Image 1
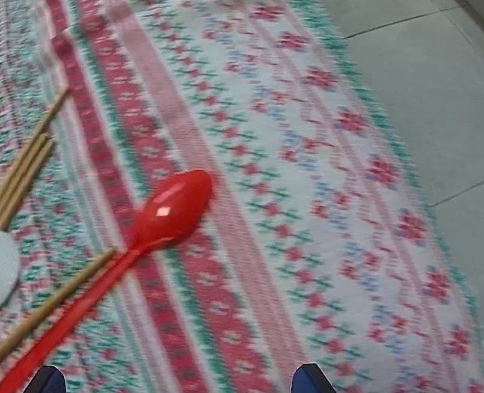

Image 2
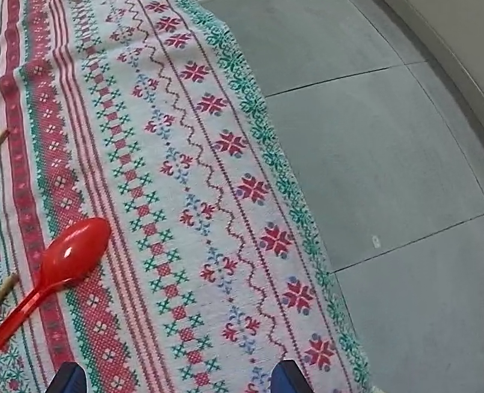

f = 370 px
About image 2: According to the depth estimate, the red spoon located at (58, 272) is 17 centimetres from the camera.
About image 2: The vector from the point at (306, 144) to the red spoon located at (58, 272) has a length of 45 centimetres.
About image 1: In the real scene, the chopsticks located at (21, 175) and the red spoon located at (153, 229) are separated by 10 centimetres, point to point.
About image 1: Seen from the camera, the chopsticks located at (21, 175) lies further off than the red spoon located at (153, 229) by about 3 centimetres.
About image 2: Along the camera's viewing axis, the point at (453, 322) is 45 centimetres out.
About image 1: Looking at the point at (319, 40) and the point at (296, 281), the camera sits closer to the point at (296, 281).
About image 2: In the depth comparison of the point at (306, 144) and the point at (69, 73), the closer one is the point at (69, 73).
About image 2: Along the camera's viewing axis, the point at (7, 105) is 23 centimetres out.
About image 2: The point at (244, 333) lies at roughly 16 centimetres from the camera.
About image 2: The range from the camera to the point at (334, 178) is 54 centimetres.
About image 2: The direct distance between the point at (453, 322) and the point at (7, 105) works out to 58 centimetres.
